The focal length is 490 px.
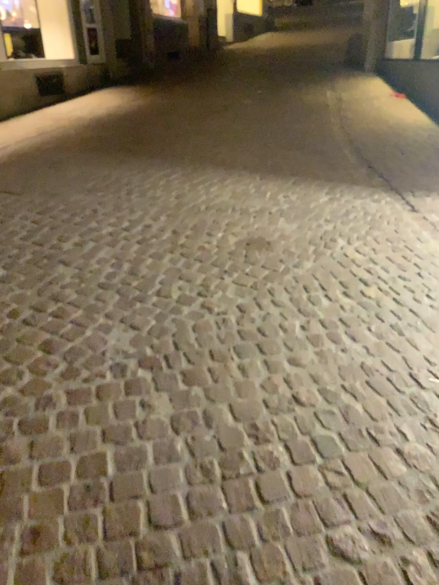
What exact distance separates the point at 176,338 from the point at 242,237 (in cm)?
112

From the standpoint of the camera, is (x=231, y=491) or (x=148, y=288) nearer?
(x=231, y=491)

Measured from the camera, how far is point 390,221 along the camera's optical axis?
335cm

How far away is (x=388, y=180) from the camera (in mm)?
4133

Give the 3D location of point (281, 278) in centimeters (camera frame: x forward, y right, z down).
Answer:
(256, 33, -4)

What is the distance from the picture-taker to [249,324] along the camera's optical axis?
2178mm

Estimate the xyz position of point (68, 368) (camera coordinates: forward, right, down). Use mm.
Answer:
(1867, -570, 311)

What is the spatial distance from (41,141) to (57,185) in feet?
5.02

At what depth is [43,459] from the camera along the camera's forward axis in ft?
4.91

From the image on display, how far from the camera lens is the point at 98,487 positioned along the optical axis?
1425 mm

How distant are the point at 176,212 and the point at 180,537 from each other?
2334mm

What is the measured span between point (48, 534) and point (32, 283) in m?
1.38

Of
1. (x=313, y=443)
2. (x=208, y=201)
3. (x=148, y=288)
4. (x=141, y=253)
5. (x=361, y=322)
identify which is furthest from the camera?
(x=208, y=201)

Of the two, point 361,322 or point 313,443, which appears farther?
point 361,322

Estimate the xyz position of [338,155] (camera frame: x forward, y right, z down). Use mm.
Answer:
(4715, 1150, -1256)

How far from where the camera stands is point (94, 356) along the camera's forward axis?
193 centimetres

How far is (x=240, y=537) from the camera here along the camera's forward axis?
1.32 metres

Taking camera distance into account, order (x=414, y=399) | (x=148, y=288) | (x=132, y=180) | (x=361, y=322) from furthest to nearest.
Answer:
1. (x=132, y=180)
2. (x=148, y=288)
3. (x=361, y=322)
4. (x=414, y=399)

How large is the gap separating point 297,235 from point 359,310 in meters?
0.89

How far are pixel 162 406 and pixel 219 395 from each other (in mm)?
213

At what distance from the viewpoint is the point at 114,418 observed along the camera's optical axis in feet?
5.44

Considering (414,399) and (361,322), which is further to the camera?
(361,322)

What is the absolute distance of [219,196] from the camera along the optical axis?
3633 millimetres
